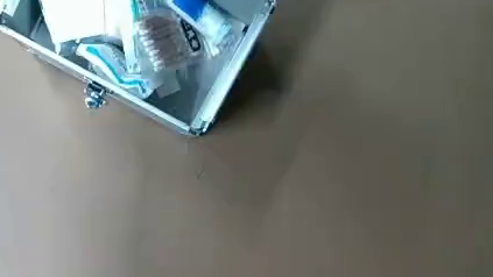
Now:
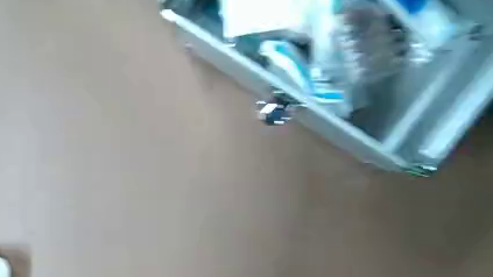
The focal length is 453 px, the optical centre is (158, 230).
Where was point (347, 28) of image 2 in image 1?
[146, 31]
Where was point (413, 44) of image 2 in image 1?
[203, 41]
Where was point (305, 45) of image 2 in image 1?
[122, 46]
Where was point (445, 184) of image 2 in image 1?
[245, 146]
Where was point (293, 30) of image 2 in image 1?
[109, 35]
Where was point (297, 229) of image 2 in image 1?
[141, 193]
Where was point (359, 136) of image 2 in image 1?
[158, 112]
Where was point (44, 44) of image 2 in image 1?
out of view
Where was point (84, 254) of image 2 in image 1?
out of view
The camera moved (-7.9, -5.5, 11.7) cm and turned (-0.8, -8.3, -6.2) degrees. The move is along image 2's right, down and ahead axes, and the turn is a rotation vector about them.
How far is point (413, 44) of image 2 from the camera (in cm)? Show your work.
Same point in image 1: (203, 41)
Lens distortion: small
Without the rotation = (203, 41) rotated by (0.8, 8.3, 6.2) degrees = (293, 38)
Shift in x = 293 − 413 = -120 px
Pixels from centre = 293 − 158 = 135 px
Depth = (focal length × move right − pixels from centre × move ahead) ÷ shift = (453 × (-7.9) − 135 × 11.7) ÷ (-120) = (-3578.7 − 1579.5) ÷ (-120) = -5158.2 ÷ (-120) = 43.0 cm
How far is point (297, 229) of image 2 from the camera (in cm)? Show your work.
Same point in image 1: (141, 193)
Lens distortion: small
Without the rotation = (141, 193) rotated by (0.8, 8.3, 6.2) degrees = (211, 188)
Shift in x = 211 − 297 = -86 px
Pixels from centre = 211 − 158 = 53 px
Depth = (focal length × move right − pixels from centre × move ahead) ÷ shift = (453 × (-7.9) − 53 × 11.7) ÷ (-86) = (-3578.7 − 620.1) ÷ (-86) = -4198.8 ÷ (-86) = 48.8 cm
